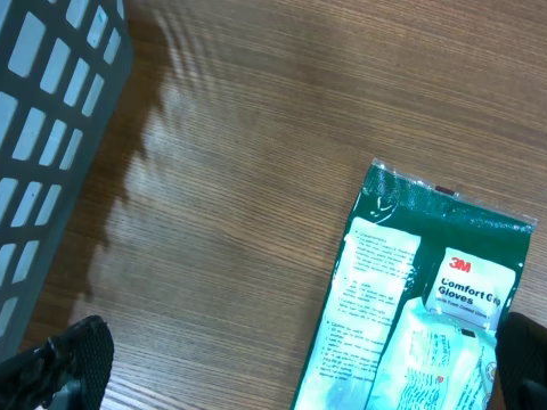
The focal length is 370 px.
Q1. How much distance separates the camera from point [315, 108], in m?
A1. approx. 0.286 metres

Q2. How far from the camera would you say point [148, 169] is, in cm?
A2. approx. 28.9 centimetres

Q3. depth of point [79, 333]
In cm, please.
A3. approx. 8.6 centimetres

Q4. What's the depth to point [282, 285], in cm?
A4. approx. 27.9 centimetres

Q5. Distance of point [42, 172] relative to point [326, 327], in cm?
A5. approx. 20.2 centimetres

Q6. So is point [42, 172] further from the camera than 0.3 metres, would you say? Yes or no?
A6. no

